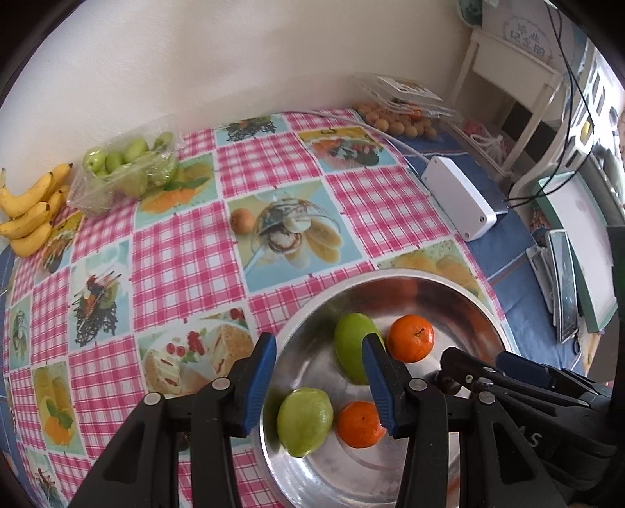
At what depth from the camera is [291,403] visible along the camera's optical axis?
0.476 ft

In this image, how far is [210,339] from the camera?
18.7cm

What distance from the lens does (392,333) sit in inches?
6.99

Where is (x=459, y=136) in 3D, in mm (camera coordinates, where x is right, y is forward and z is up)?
(316, 396, 307)

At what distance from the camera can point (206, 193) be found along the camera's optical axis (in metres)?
0.25

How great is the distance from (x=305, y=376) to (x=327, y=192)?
0.652 ft

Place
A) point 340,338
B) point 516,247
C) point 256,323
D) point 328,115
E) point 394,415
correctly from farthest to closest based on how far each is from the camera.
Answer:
point 328,115 > point 516,247 > point 256,323 > point 340,338 > point 394,415

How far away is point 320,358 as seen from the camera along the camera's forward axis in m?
0.19

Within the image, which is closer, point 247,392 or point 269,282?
point 247,392

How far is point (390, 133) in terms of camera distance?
0.35m

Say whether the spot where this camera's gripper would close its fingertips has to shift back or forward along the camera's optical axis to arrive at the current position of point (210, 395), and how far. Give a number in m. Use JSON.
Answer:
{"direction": "back", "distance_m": 0.065}

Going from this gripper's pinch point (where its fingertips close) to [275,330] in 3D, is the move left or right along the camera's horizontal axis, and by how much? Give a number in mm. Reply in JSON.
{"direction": "left", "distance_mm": 34}

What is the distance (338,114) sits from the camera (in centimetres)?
35.8

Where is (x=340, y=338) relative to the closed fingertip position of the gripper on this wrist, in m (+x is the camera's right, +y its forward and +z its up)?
(0.018, 0.042, -0.012)

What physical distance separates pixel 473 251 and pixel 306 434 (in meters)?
0.27

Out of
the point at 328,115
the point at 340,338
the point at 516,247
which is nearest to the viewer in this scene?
the point at 340,338

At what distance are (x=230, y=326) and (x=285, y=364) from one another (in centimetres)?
6.3

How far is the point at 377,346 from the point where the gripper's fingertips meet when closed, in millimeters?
42

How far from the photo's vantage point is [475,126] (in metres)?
0.38

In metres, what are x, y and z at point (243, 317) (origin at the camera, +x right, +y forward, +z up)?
(-0.063, 0.198, -0.036)

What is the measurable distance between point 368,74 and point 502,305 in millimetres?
434

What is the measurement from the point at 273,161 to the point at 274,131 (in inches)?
3.43

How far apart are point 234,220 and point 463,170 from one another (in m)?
0.37

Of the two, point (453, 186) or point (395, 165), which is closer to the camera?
point (453, 186)

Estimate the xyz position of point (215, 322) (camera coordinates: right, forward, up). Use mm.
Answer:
(-88, 193, -41)

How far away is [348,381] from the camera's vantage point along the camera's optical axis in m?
0.18

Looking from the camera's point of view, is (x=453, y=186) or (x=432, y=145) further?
(x=432, y=145)
